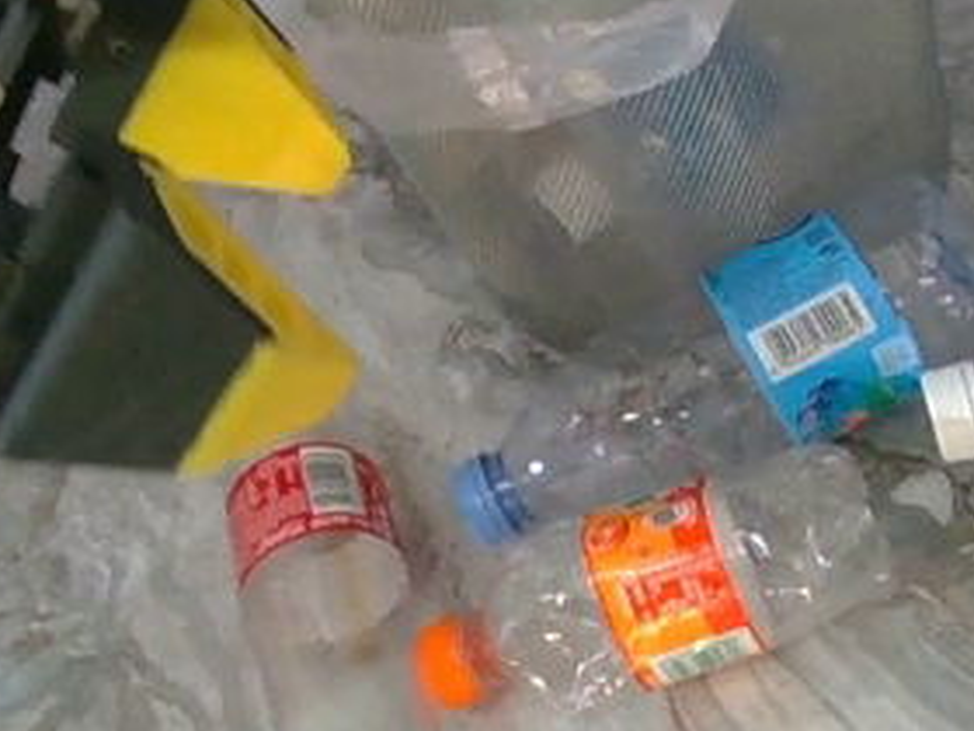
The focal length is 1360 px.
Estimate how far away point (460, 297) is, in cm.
62.2
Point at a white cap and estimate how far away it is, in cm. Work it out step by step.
Location: (958, 405)
Edge pixels: (947, 366), (970, 457)
Apparent size = sqrt((970 - 947)^2 + (457 - 366)^2) = 94 px
Real size ≈ 2.9 cm
Depth = focal length * real size / apparent size = 1360 * 2.9 / 94 = 42.0 cm
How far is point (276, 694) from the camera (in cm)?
51.2
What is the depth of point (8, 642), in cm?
59.4
